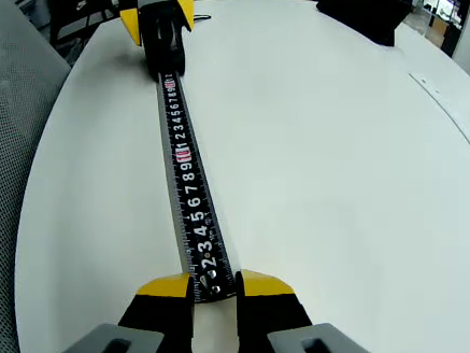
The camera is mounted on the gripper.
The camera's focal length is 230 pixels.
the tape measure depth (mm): 129
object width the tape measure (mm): 25
